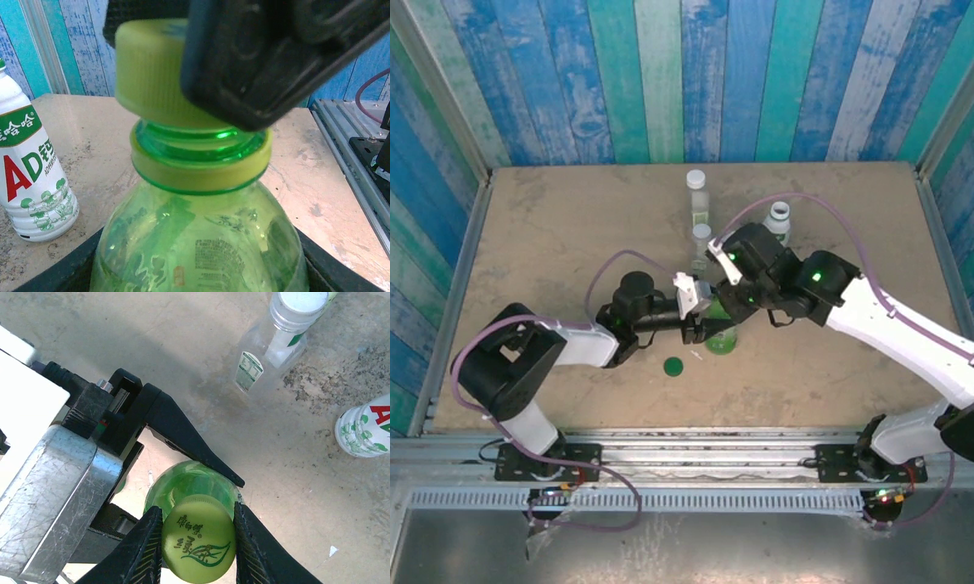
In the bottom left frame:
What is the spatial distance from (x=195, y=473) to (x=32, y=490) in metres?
0.086

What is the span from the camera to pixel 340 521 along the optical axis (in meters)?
0.303

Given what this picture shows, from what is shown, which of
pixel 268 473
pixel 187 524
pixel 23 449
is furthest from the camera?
pixel 268 473

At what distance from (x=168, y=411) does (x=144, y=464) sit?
0.650 feet

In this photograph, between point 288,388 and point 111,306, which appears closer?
point 288,388

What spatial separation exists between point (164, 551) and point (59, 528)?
1.59 inches

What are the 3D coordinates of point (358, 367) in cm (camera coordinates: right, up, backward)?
(23.5, 10.0, -34.1)

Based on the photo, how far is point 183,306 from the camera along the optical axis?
36.0cm

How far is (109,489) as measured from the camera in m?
0.070

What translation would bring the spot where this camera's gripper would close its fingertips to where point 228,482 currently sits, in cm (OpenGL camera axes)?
(1.9, 0.5, -5.0)

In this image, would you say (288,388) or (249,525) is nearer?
(249,525)

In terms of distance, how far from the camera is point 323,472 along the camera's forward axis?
1.032 feet

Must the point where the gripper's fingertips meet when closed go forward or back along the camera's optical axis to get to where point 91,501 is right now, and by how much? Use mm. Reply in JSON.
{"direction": "back", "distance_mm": 28}

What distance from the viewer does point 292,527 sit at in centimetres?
30.2

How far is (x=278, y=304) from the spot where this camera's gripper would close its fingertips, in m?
0.175

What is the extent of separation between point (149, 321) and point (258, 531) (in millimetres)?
361

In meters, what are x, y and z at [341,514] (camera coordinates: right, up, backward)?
(0.190, -0.100, -0.305)

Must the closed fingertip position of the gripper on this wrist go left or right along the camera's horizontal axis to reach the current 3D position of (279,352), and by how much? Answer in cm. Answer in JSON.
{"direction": "right", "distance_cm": 8.0}

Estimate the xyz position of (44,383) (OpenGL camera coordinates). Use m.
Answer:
(-0.043, 0.015, -0.067)

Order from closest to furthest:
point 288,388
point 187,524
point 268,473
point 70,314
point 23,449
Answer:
point 23,449
point 187,524
point 268,473
point 288,388
point 70,314

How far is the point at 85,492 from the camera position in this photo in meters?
0.067

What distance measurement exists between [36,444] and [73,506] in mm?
19

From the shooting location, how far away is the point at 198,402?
33.3 centimetres

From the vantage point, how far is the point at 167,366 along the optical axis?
34.3 cm

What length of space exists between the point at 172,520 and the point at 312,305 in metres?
0.185

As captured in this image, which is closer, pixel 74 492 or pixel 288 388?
pixel 74 492

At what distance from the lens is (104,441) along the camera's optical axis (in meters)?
0.125
